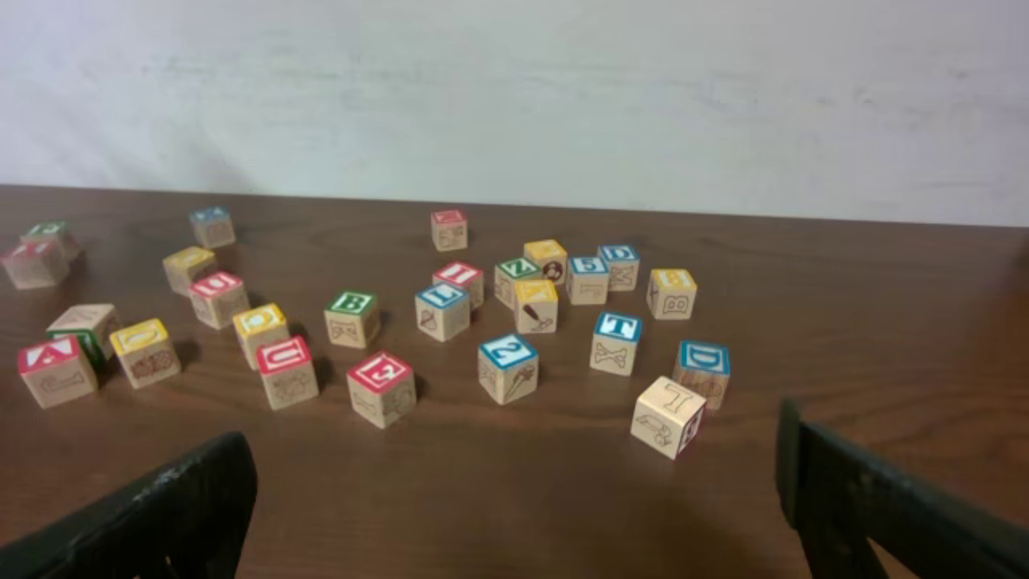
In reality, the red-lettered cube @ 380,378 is 4 cm wide.
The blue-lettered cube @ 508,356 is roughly 4 cm across.
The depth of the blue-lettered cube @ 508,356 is 33 cm.
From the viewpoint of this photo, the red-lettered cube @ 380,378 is 31 cm away.
